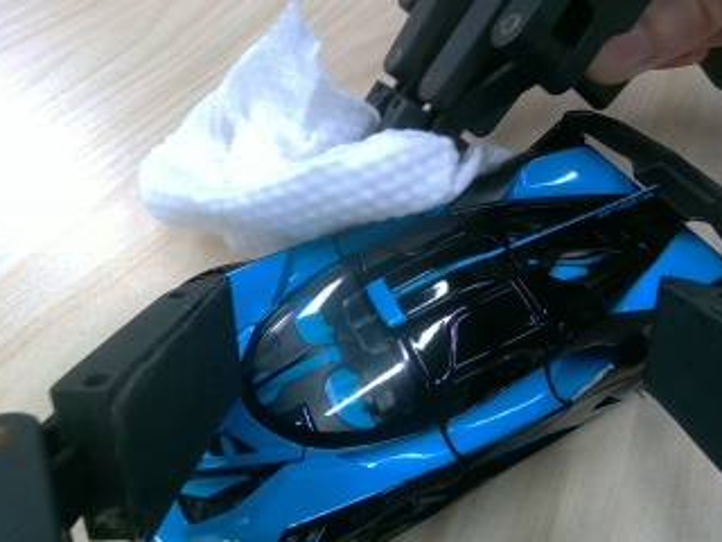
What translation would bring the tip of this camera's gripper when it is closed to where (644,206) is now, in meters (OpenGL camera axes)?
(0.052, 0.023, -0.002)

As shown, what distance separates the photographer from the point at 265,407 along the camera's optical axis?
3.62 inches

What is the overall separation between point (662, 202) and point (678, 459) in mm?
61

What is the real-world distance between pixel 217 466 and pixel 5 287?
101 mm

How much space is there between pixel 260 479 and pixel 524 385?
5.2 centimetres

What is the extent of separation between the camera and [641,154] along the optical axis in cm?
12.3

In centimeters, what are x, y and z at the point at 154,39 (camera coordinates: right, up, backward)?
(-9.4, 10.6, -23.0)

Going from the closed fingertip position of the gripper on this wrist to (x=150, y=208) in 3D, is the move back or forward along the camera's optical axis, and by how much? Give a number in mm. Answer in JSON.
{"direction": "forward", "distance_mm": 29}

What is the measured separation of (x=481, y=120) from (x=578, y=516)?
0.302 feet

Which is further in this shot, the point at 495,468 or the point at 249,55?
the point at 249,55

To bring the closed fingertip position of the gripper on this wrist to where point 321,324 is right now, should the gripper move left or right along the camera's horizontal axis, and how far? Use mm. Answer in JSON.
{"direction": "left", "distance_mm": 26}

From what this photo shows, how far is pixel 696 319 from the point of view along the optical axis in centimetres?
7.4

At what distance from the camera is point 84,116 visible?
7.68 inches

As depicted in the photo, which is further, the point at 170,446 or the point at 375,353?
the point at 375,353

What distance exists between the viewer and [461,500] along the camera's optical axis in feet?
0.34

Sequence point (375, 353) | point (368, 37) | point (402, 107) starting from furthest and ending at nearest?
point (368, 37) → point (402, 107) → point (375, 353)

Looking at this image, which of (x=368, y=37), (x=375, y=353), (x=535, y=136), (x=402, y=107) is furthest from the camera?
(x=368, y=37)

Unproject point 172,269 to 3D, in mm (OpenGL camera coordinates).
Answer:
(-55, 0, -147)

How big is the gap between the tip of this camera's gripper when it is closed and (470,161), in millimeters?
37

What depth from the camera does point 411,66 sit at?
0.13 metres

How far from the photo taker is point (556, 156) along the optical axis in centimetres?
12.8

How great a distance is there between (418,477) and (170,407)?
44 mm

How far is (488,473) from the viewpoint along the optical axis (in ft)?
0.33

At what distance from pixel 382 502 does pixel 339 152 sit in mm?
72

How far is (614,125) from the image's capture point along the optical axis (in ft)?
0.42

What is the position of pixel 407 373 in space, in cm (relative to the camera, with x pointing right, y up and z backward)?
(0.9, -1.9, -9.2)

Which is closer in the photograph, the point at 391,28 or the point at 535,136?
the point at 535,136
